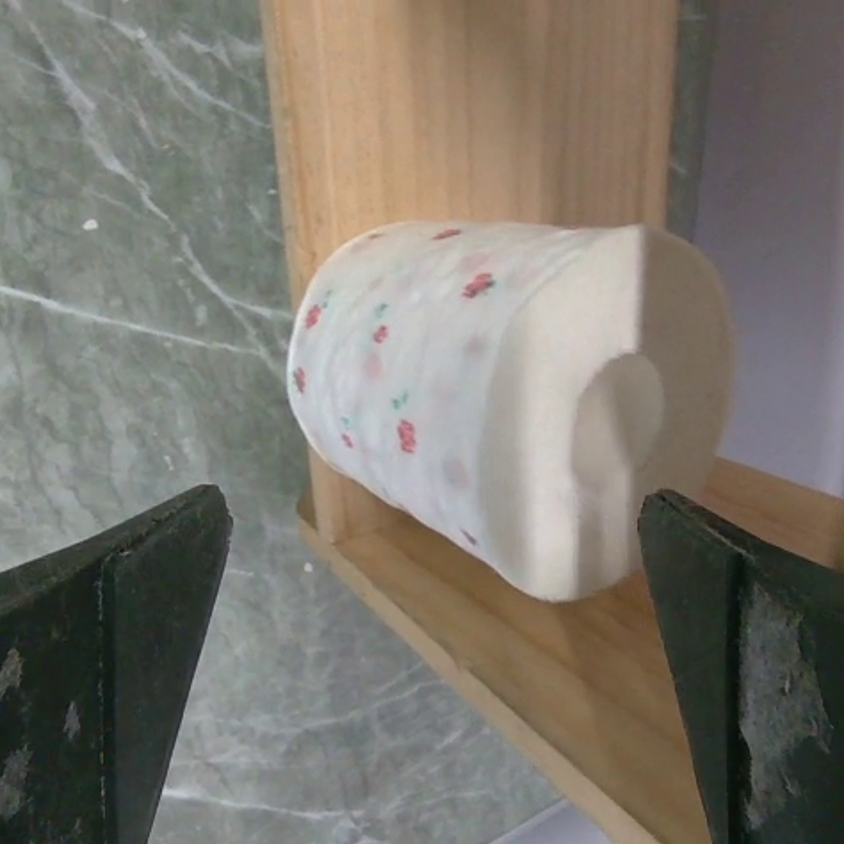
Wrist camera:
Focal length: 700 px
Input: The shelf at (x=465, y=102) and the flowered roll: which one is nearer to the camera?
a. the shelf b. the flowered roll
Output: b
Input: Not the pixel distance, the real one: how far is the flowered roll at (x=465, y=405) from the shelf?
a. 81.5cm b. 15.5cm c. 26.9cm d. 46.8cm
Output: b
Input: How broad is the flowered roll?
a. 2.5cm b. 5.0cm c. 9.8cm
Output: c
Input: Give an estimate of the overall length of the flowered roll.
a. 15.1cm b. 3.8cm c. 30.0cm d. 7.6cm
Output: a
